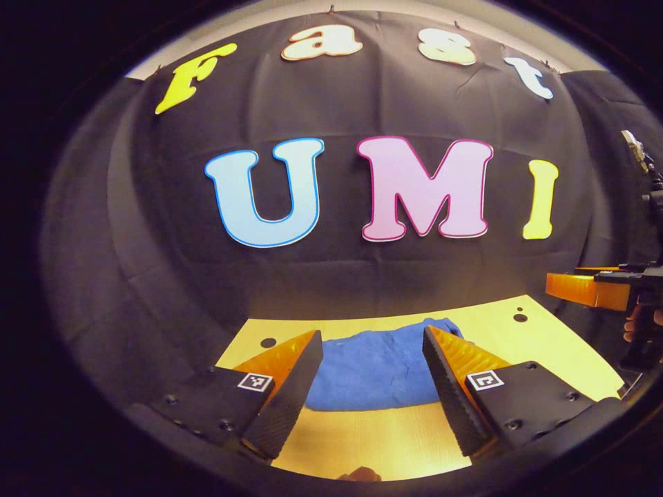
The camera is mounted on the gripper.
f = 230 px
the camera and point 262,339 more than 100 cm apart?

No

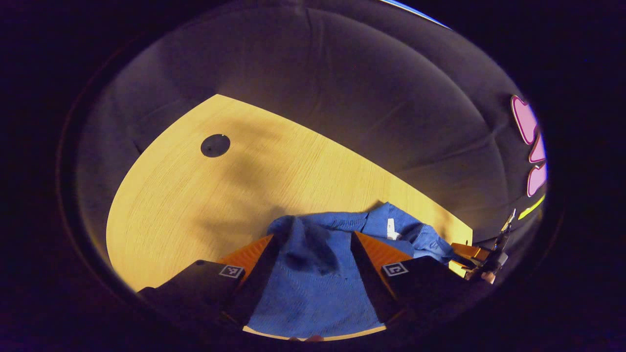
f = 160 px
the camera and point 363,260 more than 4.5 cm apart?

Yes

